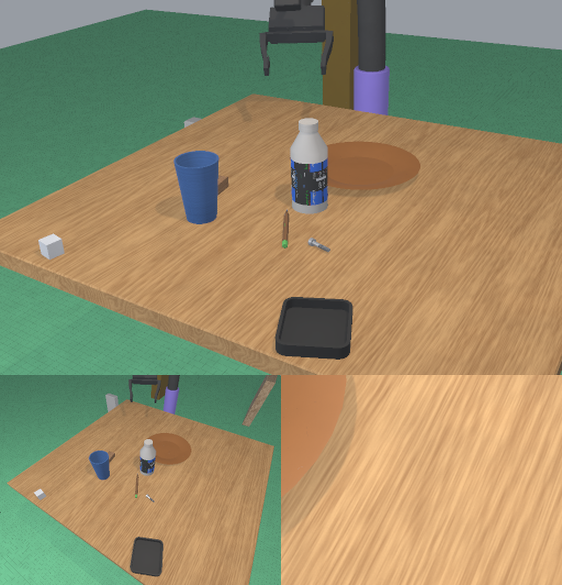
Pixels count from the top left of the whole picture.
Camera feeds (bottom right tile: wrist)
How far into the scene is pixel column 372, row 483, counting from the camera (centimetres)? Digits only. 27.9
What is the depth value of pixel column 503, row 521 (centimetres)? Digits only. 27.1
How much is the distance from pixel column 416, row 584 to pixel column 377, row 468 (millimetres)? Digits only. 69
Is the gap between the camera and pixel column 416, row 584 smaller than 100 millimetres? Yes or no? No.
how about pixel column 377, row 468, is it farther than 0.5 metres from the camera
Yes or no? No.
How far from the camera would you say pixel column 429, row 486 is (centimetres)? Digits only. 27.9
